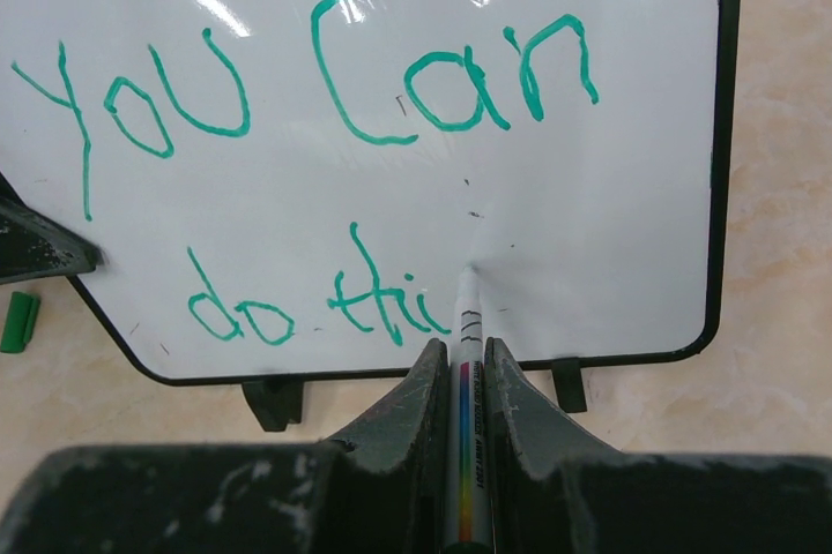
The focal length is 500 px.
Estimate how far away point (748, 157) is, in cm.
28.4
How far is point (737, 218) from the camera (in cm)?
27.2
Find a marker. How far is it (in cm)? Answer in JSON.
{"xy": [468, 317], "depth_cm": 16.1}
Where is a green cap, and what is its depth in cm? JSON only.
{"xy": [17, 322], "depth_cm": 32.7}
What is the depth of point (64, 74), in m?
0.185
